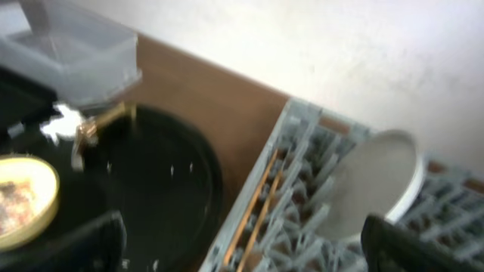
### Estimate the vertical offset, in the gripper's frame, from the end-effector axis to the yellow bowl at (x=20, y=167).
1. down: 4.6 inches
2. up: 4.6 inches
1.

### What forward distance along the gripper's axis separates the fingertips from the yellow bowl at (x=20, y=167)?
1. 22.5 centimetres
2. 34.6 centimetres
1.

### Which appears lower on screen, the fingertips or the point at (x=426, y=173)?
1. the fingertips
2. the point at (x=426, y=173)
1.

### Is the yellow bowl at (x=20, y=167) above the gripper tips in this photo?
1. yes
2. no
1.

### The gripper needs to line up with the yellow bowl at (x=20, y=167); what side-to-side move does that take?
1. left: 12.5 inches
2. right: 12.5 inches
1.

